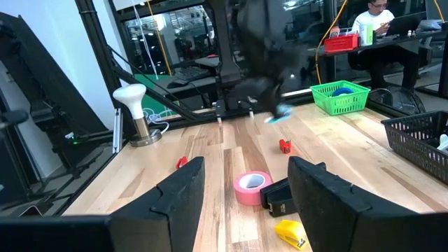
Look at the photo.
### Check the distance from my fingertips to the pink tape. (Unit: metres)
0.274

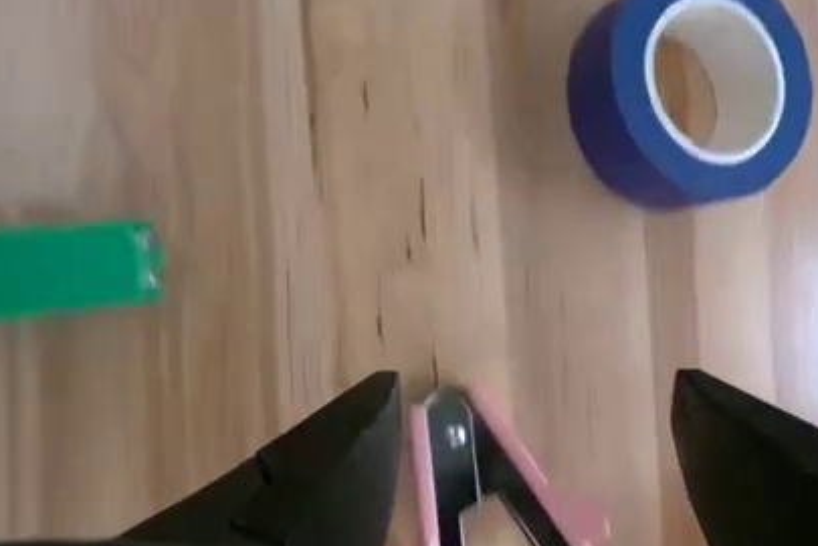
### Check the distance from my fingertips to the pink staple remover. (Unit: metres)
0.053

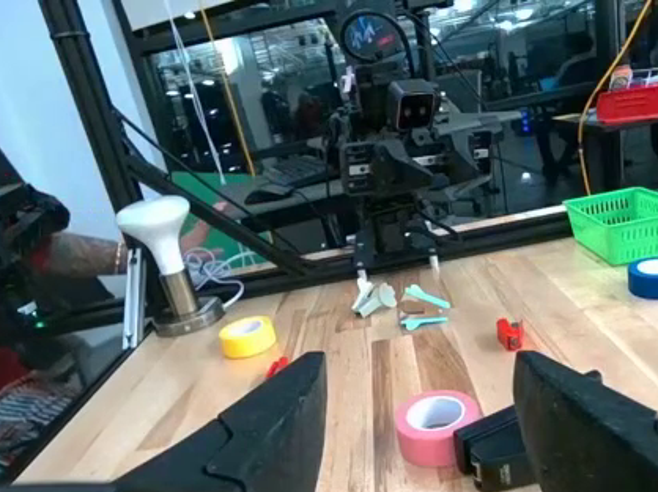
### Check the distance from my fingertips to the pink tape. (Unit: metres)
0.274

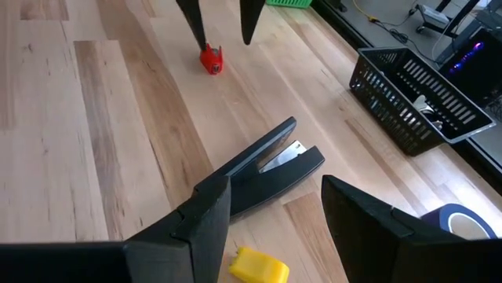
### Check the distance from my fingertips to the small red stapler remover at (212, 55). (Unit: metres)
0.234

